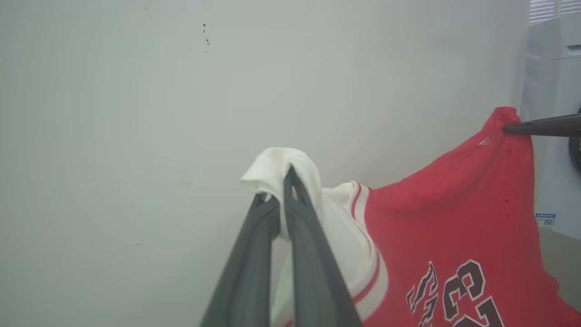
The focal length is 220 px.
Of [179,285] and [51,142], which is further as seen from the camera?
[179,285]

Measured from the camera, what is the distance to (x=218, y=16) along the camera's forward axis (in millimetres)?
421

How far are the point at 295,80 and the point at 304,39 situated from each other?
0.088 meters

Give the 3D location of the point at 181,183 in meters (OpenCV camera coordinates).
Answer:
(-0.203, 0.050, 0.417)

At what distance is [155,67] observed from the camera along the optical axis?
0.398 metres

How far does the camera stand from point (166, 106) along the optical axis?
407 millimetres

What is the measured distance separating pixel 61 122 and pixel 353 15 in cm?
60.7

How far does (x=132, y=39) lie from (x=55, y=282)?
0.459 meters

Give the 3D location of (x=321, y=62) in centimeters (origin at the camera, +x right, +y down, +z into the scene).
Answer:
(7.0, -20.5, 47.9)

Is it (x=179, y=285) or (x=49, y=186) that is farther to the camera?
(x=179, y=285)

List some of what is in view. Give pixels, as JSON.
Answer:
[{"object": "sticker", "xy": [544, 221]}, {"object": "white sleeve", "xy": [272, 168]}]

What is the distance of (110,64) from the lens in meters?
0.380

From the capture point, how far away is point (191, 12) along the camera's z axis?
16.12 inches

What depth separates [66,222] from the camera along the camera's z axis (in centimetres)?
36.8

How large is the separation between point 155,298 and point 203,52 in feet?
1.602

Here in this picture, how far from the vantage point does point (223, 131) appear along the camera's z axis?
1.429ft

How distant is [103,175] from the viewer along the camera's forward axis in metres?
0.382
